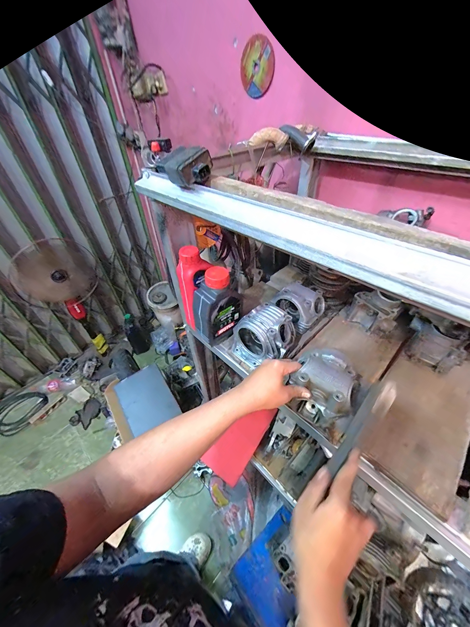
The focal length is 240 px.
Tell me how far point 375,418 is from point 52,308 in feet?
5.874

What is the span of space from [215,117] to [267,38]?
0.312m

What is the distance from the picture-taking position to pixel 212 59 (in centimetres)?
84.5

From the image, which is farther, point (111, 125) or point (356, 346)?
point (111, 125)

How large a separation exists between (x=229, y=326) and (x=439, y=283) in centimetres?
45.9

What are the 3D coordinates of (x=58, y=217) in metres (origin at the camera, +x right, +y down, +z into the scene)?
(-0.901, -0.490, 1.211)

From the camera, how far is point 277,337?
0.521 meters

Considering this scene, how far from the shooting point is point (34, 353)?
5.708ft

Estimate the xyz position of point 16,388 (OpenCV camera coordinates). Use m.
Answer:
(-1.608, 0.554, 1.745)

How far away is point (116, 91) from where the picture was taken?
1190mm

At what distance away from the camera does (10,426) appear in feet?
5.010

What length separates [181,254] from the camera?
1.658 ft

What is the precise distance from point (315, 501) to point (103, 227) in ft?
5.920

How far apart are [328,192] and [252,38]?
0.504 m

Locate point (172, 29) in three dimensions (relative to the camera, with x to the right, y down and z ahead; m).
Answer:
(-0.227, -1.024, 0.853)

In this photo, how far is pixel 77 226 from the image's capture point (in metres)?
1.406

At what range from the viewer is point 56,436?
1.503 meters

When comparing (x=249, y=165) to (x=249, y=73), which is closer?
(x=249, y=165)

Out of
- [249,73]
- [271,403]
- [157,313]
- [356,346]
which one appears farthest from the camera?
[157,313]

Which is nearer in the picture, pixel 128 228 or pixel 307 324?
pixel 307 324

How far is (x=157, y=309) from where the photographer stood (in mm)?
1915

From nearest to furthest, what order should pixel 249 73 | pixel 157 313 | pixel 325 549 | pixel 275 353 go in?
pixel 325 549 → pixel 275 353 → pixel 249 73 → pixel 157 313

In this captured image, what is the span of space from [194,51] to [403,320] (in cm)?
116.0
